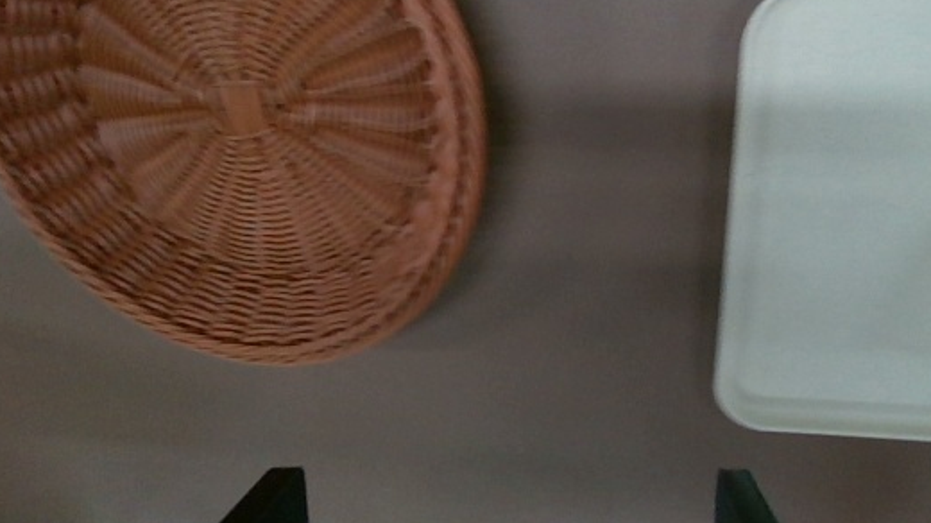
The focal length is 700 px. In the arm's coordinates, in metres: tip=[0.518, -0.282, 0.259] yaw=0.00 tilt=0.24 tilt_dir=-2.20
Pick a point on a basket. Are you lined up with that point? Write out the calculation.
Basket: at (239, 110)
Going straight down, the gripper lands at: (608, 190)
Offset right in the image ≈ -0.213 m
Offset up in the image ≈ 0.045 m
Image right, in the arm's axes = (cos(yaw), sin(yaw)) = (cos(0.00), sin(0.00)) = (1.000, 0.000)
Image up, in the arm's axes = (-sin(yaw), cos(yaw)) = (0.000, 1.000)
Move = offset right * image right + offset up * image up = -0.213 * (1.000, 0.000) + 0.045 * (0.000, 1.000) = (-0.213, 0.045) m
New position = tip + move = (0.518, -0.282) + (-0.213, 0.045) = (0.305, -0.237) m
Length of the move = sqrt((-0.213)^2 + 0.045^2) = 0.218 m
Lined up (within 0.02 m)? 0.218 >= 0.02, so no
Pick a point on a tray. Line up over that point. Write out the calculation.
Tray: at (905, 101)
Going straight down, the gripper lands at: (608, 190)
Offset right in the image ≈ 0.154 m
Offset up in the image ≈ 0.054 m
Image right, in the arm's axes = (cos(yaw), sin(yaw)) = (cos(0.00), sin(0.00)) = (1.000, 0.000)
Image up, in the arm's axes = (-sin(yaw), cos(yaw)) = (0.000, 1.000)
Move = offset right * image right + offset up * image up = 0.154 * (1.000, 0.000) + 0.054 * (0.000, 1.000) = (0.154, 0.054) m
New position = tip + move = (0.518, -0.282) + (0.154, 0.054) = (0.672, -0.228) m
Length of the move = sqrt(0.154^2 + 0.054^2) = 0.163 m
Lined up before moving (within 0.02 m)? 0.163 >= 0.02, so no
